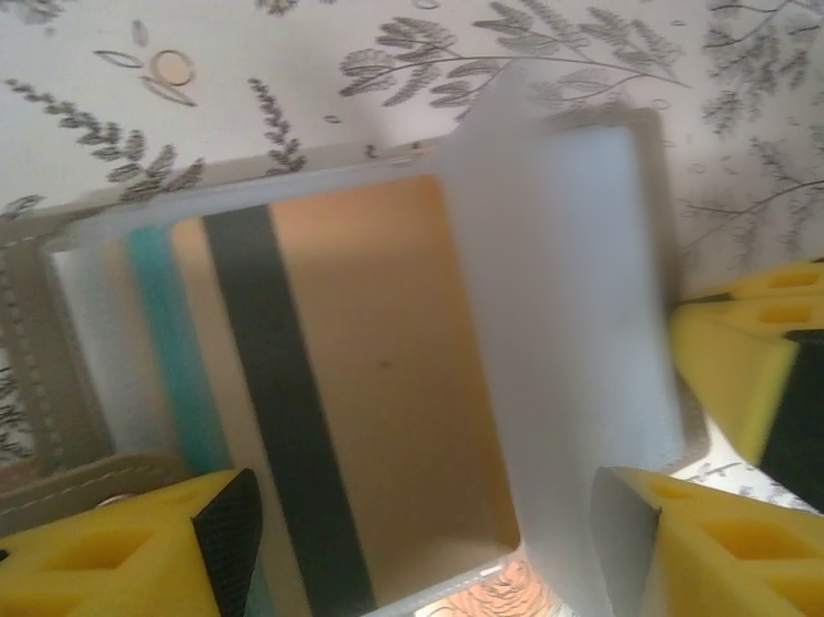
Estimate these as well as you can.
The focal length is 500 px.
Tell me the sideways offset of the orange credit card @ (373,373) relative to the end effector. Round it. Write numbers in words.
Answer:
left one centimetre
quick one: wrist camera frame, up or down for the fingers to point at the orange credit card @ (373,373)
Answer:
up
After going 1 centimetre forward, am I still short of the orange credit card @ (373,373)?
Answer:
yep
